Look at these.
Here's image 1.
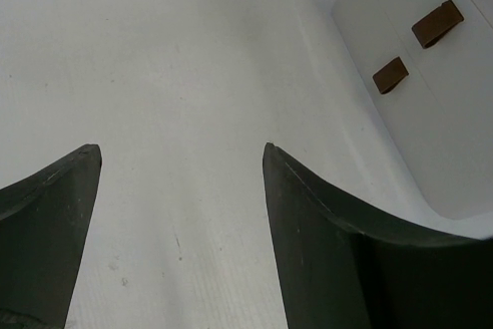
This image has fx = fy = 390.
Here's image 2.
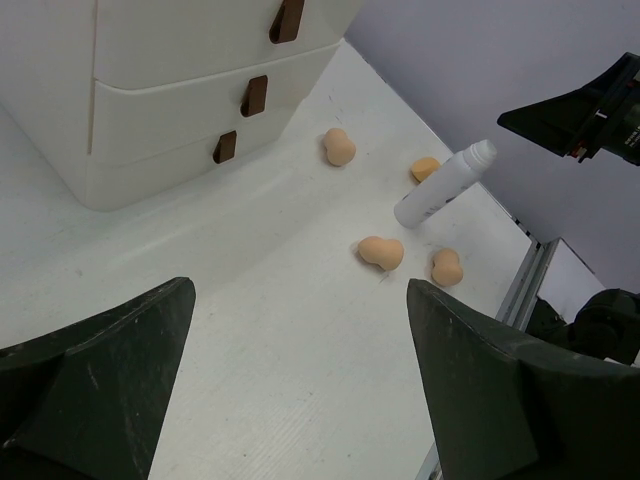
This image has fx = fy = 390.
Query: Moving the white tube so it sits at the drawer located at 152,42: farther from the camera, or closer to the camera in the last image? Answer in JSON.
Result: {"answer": "closer"}
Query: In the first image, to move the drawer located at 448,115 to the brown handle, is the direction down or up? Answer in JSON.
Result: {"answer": "up"}
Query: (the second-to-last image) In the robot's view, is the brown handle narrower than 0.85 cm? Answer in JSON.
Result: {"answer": false}
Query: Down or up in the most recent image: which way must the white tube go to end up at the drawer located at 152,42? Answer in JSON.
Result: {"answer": "up"}
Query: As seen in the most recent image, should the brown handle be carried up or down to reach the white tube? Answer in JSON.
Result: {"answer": "down"}
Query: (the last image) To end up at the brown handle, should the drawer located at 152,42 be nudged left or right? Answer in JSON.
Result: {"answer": "right"}
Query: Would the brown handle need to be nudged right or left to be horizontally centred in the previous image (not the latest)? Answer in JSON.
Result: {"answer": "left"}
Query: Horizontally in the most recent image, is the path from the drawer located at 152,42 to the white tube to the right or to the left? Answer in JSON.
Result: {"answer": "right"}
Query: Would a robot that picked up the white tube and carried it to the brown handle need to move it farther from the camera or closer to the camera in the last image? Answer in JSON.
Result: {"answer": "closer"}
